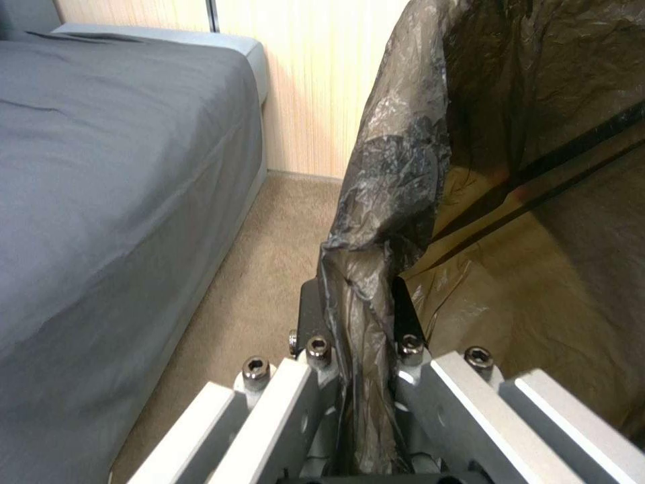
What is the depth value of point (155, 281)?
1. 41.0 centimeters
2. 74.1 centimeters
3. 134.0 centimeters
1
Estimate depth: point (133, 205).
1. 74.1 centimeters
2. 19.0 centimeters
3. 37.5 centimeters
3
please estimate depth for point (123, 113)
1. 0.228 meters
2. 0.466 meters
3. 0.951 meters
2
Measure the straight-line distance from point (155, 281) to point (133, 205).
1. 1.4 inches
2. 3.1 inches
2
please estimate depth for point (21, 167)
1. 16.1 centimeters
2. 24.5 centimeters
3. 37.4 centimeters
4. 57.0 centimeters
3
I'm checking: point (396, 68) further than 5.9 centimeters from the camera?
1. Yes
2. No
1
